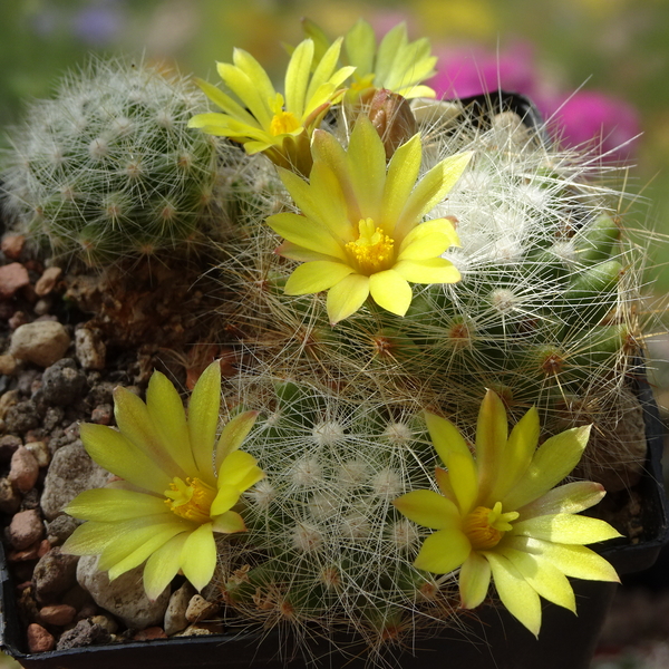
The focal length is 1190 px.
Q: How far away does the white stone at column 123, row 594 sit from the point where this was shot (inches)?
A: 5.8 in
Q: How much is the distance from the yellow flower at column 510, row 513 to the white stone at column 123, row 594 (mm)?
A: 50 mm
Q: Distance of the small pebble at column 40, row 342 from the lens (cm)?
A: 16.7 cm
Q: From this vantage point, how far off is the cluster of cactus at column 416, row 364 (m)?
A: 0.142 m
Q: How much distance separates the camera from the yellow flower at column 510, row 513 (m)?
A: 0.131 m
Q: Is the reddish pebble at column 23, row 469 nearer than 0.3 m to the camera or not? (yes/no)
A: yes
